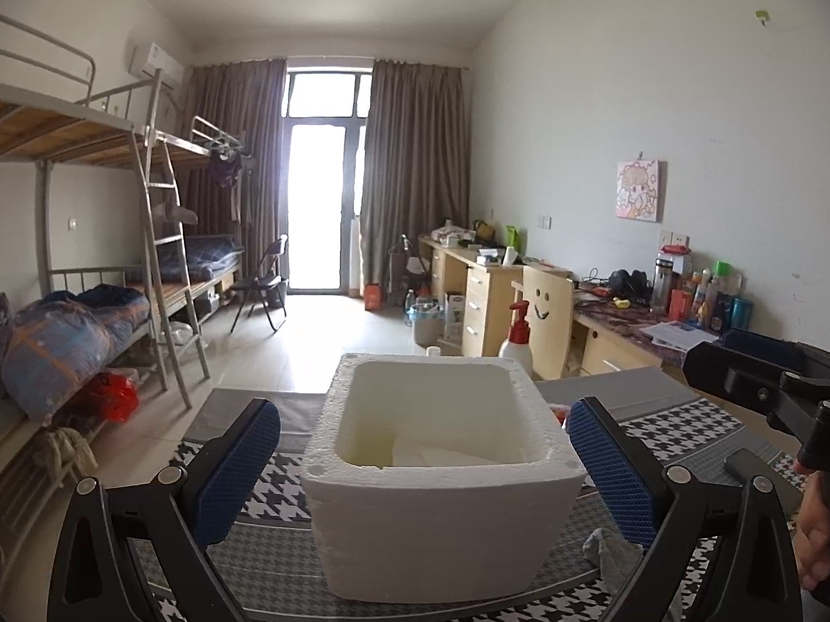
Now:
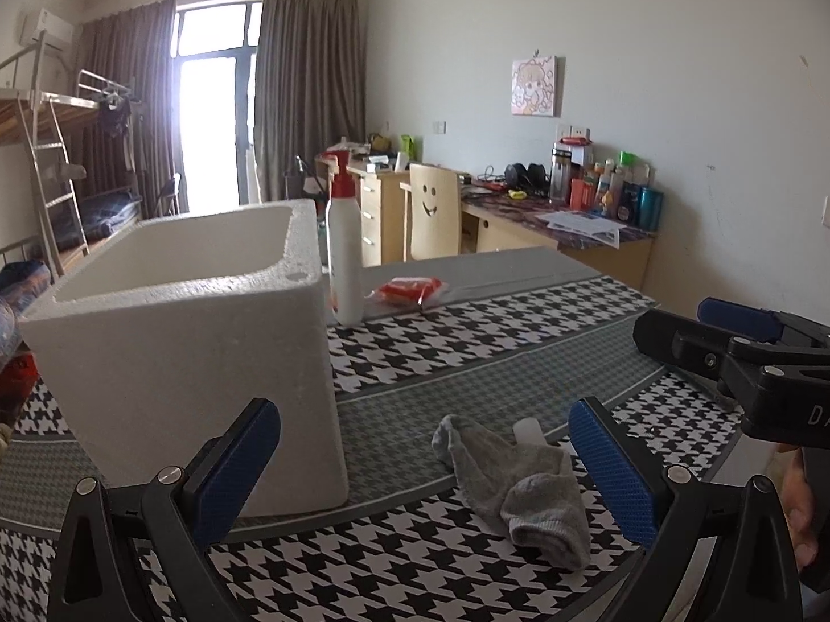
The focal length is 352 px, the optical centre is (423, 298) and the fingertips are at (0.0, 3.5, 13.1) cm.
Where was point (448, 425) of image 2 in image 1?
[599, 535]
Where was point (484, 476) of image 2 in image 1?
[618, 572]
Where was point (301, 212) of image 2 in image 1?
[521, 379]
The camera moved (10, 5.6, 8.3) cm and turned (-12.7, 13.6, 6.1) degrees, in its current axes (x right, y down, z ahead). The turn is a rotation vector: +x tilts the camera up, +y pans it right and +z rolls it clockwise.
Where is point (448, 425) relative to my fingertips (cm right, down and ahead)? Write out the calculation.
Same point in image 1: (599, 535)
Lens distortion: too large to triangulate
Depth by eye ≈ 23.4 cm
Right of the camera ≈ 1.7 cm
Down from the camera ≈ 8.9 cm
From the fingertips = (right, down, depth) − fingertips = (1.7, 8.9, 23.4) − (0.0, 3.5, 13.1) = (1.7, 5.4, 10.3) cm
If I closed now, would that point be between the fingertips? no
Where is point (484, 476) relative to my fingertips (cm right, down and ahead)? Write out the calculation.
Same point in image 1: (618, 572)
Lens distortion: too large to triangulate
Depth by eye ≈ 21.6 cm
Right of the camera ≈ 4.1 cm
Down from the camera ≈ 12.1 cm
From the fingertips = (right, down, depth) − fingertips = (4.1, 12.1, 21.6) − (0.0, 3.5, 13.1) = (4.1, 8.6, 8.5) cm
If I closed now, would that point be between the fingertips? no
